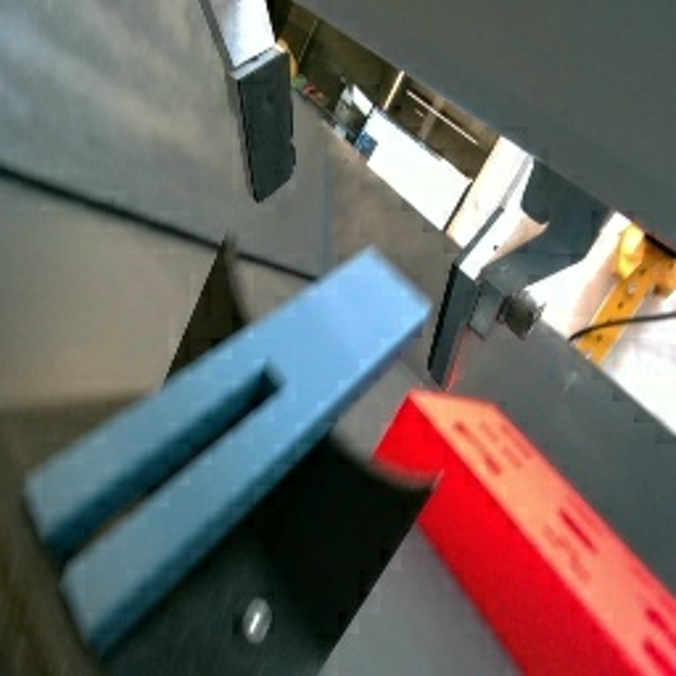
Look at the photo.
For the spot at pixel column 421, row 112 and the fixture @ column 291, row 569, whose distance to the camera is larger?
The spot at pixel column 421, row 112

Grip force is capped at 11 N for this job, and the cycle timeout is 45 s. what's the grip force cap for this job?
The grip force cap is 11 N.

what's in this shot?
A tilted close-up of a blue slotted block over a black part with curved cutouts, with a red slotted block beside it and a bright, cluttered workspace behind.

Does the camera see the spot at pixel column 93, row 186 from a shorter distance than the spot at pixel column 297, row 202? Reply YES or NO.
YES

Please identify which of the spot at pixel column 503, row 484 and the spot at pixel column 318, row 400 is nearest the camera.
The spot at pixel column 318, row 400

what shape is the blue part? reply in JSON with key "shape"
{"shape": "long rectangular bar with a slot open at one end, like a two-pronged fork"}

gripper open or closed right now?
Open, jaws apart

